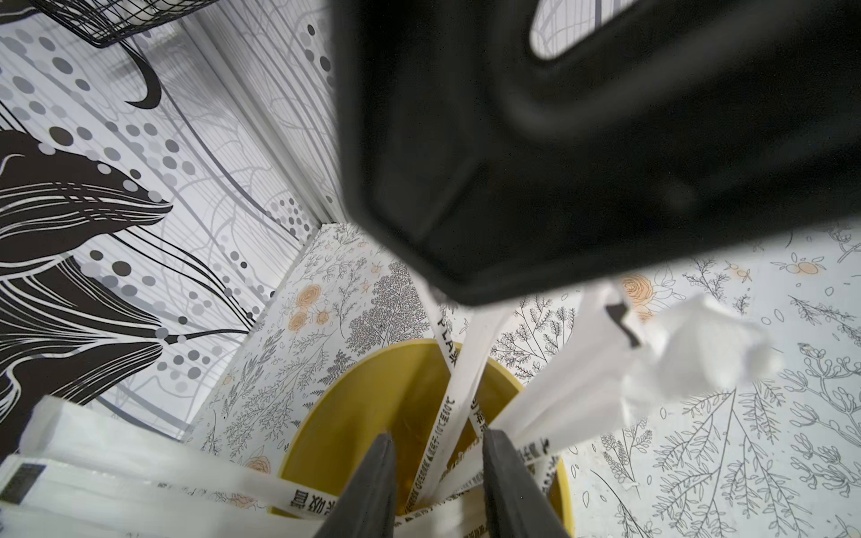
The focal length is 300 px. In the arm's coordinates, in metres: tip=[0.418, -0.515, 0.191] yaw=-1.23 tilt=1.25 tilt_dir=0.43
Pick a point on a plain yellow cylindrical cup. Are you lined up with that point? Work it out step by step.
Plain yellow cylindrical cup: at (387, 395)
Where the gripper would land, going straight down: (508, 522)
Offset right in the picture ≈ -0.039 m
Offset up in the picture ≈ 0.036 m
Picture right, in the arm's axes = (cos(yaw), sin(yaw)) = (cos(-1.23), sin(-1.23)) = (0.334, -0.942)
Picture up, in the arm's axes = (-sin(yaw), cos(yaw)) = (0.942, 0.334)
Move = offset right × picture right + offset up × picture up = -0.039 × (0.334, -0.942) + 0.036 × (0.942, 0.334) = (0.021, 0.049) m
Target = tip + move = (0.418, -0.515) + (0.021, 0.049) = (0.439, -0.466) m
Length of the move = √(0.021² + 0.049²) = 0.053 m
Lined up (within 0.02 m)? 0.053 ≥ 0.02, so no
